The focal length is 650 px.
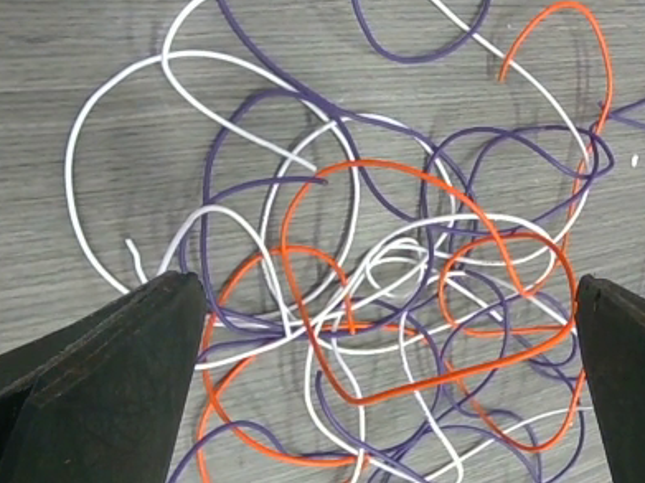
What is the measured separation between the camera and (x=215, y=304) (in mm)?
223

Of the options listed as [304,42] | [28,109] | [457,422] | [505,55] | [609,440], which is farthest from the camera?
[457,422]

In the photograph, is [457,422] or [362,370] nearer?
[362,370]

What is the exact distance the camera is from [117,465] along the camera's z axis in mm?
110

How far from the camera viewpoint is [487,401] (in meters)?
0.29

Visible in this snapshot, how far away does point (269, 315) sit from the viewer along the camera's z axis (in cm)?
24.3

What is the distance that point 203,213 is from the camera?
0.22 m

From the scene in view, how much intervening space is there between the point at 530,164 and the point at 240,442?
162mm

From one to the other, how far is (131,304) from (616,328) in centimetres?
9.0

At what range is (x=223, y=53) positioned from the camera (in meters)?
0.21

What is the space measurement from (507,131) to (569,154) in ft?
0.12

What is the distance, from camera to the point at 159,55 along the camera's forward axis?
0.21 meters

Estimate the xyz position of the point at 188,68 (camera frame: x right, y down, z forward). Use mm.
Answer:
(-42, -56, 212)

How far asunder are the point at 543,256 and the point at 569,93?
73mm

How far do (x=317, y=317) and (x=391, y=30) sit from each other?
0.352ft

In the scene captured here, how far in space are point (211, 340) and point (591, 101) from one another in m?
0.19

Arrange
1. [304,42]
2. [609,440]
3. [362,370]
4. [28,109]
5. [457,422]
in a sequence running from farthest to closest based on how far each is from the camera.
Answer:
[457,422]
[362,370]
[304,42]
[28,109]
[609,440]

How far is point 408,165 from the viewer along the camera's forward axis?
0.23 m

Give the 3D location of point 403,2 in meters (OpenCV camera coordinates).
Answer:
(0.029, -0.087, 0.229)

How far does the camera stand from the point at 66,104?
0.666 ft

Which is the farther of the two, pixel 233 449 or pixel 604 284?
pixel 233 449

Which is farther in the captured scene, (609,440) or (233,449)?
(233,449)

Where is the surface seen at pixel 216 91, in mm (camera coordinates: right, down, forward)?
(-34, -49, 216)
